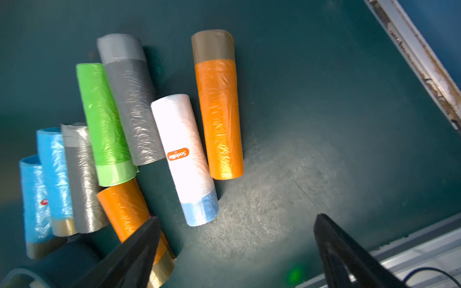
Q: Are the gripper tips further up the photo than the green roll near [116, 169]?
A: no
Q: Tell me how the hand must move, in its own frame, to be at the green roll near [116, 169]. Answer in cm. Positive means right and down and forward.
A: -15.5, 4.2, 10.9
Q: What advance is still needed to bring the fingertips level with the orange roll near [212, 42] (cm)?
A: 12.0
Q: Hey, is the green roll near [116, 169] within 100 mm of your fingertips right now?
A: no
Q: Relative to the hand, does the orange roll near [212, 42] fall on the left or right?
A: left
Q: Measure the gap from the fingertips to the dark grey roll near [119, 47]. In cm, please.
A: 21.4
